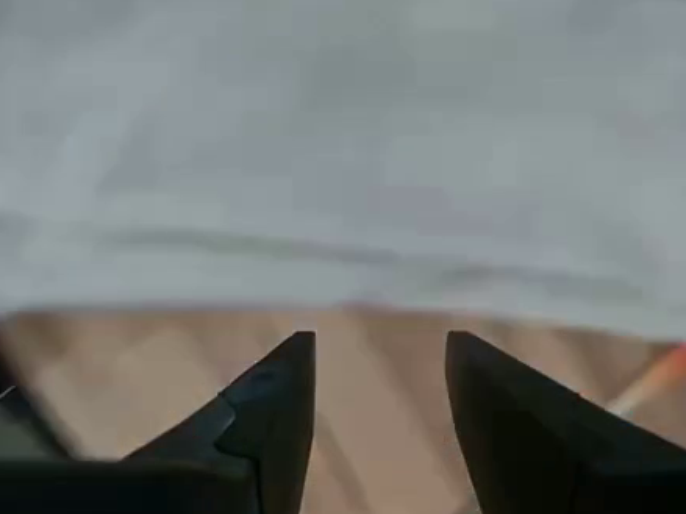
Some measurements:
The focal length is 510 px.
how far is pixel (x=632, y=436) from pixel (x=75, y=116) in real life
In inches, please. approximately 10.7 in
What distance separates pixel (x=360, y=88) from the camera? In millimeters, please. approximately 246 mm
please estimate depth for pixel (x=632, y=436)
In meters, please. approximately 0.061 m
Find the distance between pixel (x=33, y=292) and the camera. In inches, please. approximately 10.8 in
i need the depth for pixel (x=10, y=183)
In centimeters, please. approximately 26.2 cm
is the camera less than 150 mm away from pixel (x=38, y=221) no
